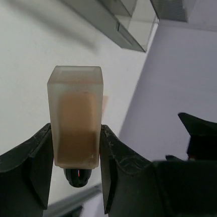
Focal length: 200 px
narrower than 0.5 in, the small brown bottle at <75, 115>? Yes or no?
no

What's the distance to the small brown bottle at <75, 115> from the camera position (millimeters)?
123 mm.

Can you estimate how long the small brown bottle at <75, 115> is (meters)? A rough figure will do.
Maybe 0.07 m.

